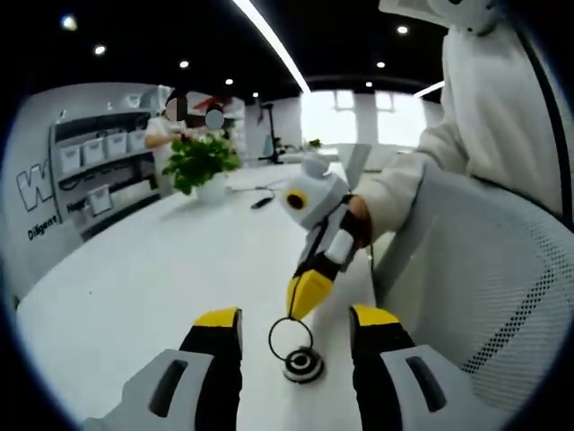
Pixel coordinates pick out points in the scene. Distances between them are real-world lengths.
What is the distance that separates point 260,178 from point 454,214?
3.932 ft

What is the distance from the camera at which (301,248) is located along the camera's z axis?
0.395 metres

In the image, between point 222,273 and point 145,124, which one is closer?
point 222,273

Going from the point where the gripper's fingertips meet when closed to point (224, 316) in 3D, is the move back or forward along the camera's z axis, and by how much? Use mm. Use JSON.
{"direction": "back", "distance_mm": 24}

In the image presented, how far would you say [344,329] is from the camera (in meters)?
0.202

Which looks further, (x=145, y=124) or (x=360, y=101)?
(x=360, y=101)

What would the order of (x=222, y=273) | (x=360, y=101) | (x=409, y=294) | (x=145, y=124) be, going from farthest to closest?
(x=360, y=101), (x=145, y=124), (x=222, y=273), (x=409, y=294)

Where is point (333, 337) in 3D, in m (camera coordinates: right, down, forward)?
(0.049, 0.141, 0.194)

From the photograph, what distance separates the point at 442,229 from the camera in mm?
183

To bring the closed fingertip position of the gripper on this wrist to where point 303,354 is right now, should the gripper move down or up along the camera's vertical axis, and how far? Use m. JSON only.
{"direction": "down", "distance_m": 0.080}

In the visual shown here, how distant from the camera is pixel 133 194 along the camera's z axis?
178.1 centimetres

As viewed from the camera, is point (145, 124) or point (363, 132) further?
point (363, 132)

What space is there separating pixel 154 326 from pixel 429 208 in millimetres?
438

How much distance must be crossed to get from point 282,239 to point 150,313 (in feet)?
1.066

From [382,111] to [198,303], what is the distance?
18.281 feet

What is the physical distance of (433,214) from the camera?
0.203m

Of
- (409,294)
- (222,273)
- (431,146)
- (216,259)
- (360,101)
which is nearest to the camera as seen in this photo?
(409,294)

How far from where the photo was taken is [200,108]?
122.88 inches

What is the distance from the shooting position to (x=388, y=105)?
4006mm

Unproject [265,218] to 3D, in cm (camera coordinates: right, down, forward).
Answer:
(-8.1, -0.4, 56.3)

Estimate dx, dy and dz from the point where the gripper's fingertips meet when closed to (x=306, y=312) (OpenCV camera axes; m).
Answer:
(0.010, 0.027, 0.046)

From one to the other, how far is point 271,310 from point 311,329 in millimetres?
66

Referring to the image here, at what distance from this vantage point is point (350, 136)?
454.8cm

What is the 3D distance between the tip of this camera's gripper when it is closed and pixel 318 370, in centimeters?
9.7

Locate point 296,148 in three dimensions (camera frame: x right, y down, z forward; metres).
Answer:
(0.106, -1.783, 4.515)

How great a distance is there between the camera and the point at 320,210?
230 millimetres

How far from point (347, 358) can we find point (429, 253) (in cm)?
16.6
